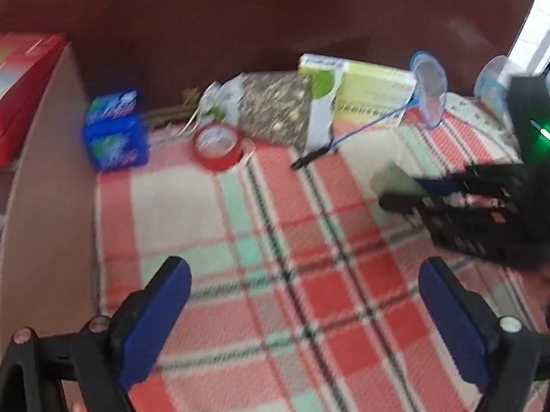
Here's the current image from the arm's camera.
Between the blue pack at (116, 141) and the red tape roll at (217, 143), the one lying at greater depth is the red tape roll.
